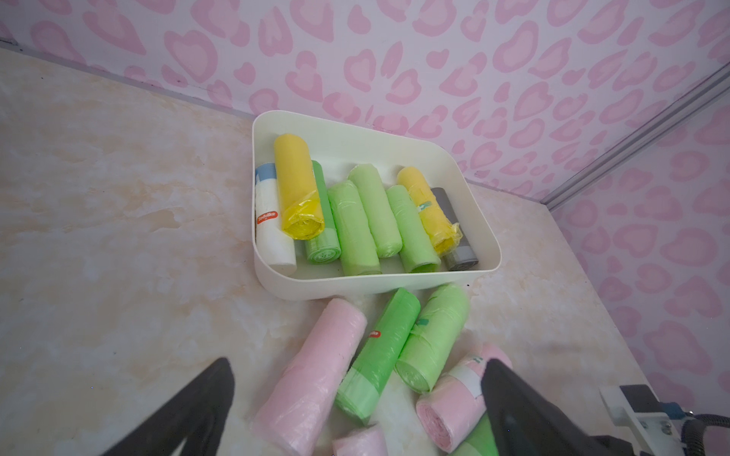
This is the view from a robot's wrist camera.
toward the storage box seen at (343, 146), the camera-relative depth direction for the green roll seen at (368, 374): farther
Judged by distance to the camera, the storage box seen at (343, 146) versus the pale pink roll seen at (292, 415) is farther.
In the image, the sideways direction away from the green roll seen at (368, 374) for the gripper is left.
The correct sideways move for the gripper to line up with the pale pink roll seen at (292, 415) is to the left.
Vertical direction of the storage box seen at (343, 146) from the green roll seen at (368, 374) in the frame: up
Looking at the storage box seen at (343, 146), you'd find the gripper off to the right in this shot.
